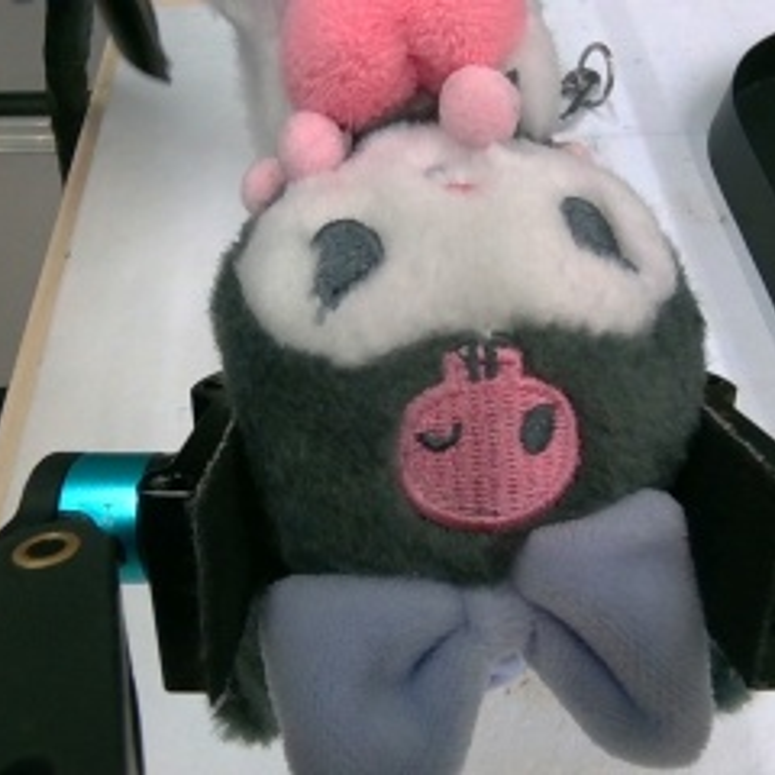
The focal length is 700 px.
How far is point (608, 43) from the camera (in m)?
0.40
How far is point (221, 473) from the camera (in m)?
0.07
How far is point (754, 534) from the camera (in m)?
0.07
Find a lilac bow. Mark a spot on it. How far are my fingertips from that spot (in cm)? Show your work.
Where the fingertips would meet: pixel (436, 440), depth ≈ 11.2 cm
Lilac bow: pixel (382, 647), depth ≈ 6.2 cm
Ahead = object depth − fingertip depth = 6.2 − 11.2 = -5.0 cm
Right of the fingertips ≈ -0.9 cm
Down from the fingertips ≈ 1.5 cm
Distance = √(ahead² + right² + down²) = √((-5.0)² + (-0.9)² + 1.5²) = 5.3 cm
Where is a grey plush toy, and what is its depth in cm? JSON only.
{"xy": [460, 327], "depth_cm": 6.0}
